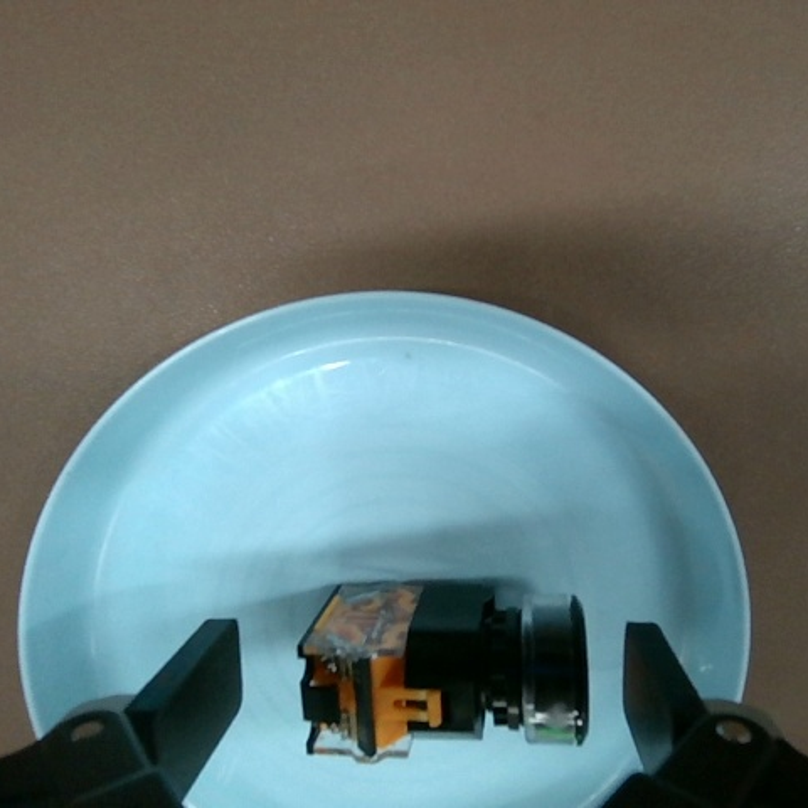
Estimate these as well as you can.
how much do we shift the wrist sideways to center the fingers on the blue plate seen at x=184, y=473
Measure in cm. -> Maybe 6.4 centimetres to the left.
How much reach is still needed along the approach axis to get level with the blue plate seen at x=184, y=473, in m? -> Roughly 0.007 metres ahead of the tips.
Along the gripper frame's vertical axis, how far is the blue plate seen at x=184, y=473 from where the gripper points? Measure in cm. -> It's 4.6 centimetres up.
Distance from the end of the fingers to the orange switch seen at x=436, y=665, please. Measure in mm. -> About 16 millimetres.
